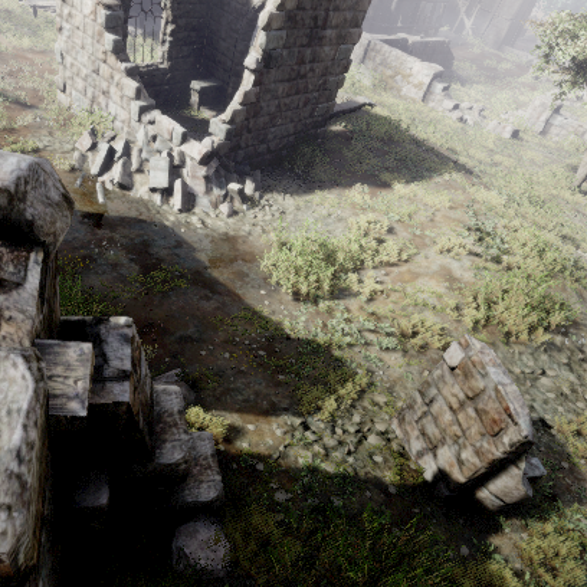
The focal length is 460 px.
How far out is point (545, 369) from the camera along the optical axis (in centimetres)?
867

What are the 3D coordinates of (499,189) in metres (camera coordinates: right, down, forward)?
(6.67, -3.35, 16.04)

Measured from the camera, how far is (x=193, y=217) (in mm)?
10640

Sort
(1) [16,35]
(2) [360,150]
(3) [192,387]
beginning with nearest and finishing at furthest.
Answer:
(3) [192,387], (2) [360,150], (1) [16,35]

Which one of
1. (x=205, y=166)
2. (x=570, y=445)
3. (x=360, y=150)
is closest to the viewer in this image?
(x=570, y=445)

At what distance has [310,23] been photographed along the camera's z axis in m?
12.0

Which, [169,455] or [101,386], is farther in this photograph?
[169,455]

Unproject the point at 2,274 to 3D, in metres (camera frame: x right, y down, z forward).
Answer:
(-1.23, -0.08, 1.84)

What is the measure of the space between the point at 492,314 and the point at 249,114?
7651mm

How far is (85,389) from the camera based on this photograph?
1.72 metres

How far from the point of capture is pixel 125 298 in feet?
25.4

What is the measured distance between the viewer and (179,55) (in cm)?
1634

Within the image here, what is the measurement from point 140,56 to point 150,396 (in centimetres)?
2042

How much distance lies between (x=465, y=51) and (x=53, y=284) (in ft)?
183

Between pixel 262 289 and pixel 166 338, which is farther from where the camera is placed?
pixel 262 289

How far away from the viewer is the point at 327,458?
5.98 m

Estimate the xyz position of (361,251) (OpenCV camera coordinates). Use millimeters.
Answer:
(1487, -919, 10640)

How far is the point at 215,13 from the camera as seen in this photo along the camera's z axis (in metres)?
16.2

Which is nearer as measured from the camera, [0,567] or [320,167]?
[0,567]

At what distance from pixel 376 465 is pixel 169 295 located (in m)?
4.51

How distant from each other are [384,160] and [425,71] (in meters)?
14.4

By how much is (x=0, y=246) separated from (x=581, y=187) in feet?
78.3

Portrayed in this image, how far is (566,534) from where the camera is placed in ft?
18.8
